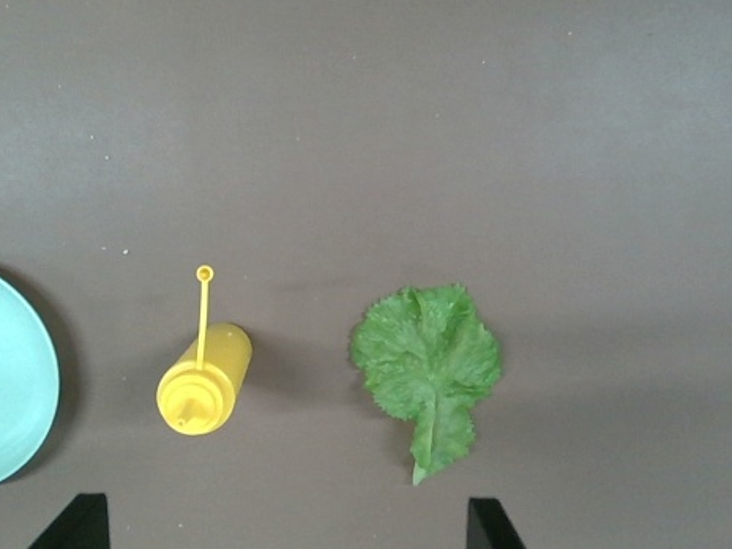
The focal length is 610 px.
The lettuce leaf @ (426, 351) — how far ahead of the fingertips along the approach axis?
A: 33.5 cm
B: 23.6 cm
A

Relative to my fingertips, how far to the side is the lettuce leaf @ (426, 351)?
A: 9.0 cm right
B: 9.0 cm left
A

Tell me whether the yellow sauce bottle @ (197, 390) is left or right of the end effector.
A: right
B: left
B

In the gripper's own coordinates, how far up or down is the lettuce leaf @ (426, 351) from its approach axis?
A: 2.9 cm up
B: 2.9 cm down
B

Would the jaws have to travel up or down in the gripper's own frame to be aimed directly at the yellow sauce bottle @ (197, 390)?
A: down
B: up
A

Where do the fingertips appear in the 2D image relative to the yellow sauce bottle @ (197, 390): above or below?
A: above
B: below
B

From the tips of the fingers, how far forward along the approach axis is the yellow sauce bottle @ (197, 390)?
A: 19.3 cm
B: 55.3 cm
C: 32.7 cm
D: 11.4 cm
A

